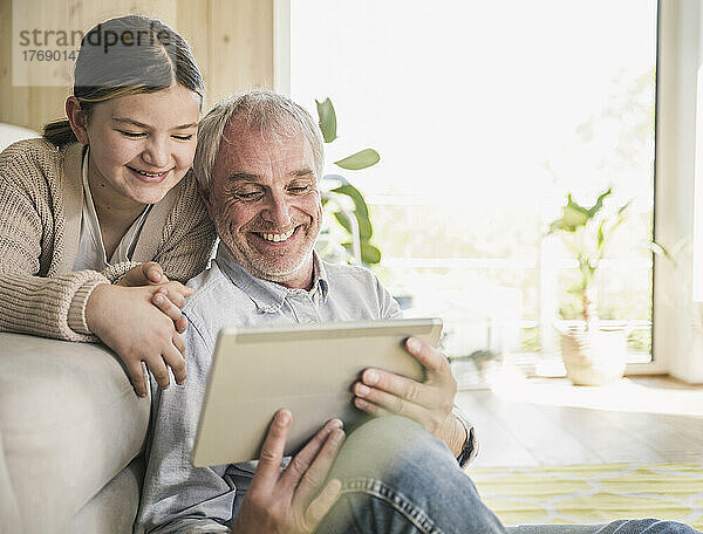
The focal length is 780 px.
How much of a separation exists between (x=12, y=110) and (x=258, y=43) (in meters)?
1.07

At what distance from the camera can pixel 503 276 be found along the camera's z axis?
3.90 m

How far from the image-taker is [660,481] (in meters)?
2.64

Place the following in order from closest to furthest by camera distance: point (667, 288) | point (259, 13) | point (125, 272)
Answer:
point (125, 272)
point (259, 13)
point (667, 288)

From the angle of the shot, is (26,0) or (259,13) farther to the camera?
(259,13)

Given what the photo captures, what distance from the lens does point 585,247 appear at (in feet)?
12.9

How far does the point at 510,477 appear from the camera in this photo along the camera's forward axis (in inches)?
106

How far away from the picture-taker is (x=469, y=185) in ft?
12.5

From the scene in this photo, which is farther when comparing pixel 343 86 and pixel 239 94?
pixel 343 86

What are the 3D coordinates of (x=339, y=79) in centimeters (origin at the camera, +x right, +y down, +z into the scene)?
(-6, -88, 365)

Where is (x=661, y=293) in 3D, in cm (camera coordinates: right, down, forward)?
(162, 14, 410)

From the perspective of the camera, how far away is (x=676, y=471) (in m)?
2.75

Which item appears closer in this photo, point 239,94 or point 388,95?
point 239,94

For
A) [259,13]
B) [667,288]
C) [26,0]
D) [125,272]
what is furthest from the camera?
[667,288]

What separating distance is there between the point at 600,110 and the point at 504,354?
133 cm

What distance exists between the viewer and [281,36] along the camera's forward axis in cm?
353

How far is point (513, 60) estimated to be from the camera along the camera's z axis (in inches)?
150

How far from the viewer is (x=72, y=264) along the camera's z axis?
4.16 feet

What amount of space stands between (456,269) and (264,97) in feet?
8.77

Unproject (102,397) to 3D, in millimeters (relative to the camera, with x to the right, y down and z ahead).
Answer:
(-286, 150, 897)

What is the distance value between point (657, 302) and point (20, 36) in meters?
3.25

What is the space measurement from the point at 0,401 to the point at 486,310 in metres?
3.31

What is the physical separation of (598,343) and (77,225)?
304cm
